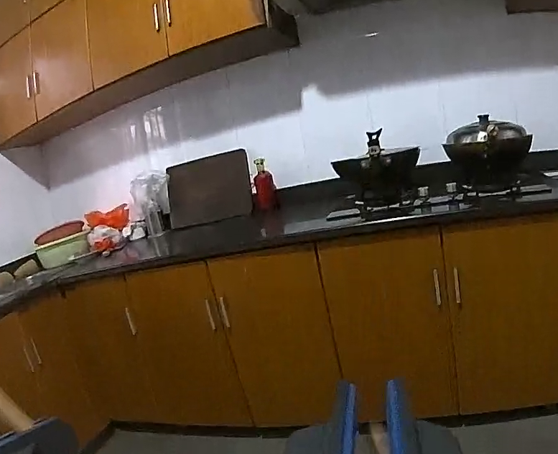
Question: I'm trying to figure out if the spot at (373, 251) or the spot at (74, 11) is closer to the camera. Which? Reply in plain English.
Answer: Pretty sure it's the spot at (373, 251).

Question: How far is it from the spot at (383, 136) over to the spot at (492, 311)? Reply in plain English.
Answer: About 0.87 m, straight-line.

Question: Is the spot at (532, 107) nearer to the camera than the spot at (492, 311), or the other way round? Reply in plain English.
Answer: Pretty sure it's the spot at (492, 311).

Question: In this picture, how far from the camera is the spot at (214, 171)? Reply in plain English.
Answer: The spot at (214, 171) sits about 2.01 m away.

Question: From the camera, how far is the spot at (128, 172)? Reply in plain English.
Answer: That's 2.22 m.

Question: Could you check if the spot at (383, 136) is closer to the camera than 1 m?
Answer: No

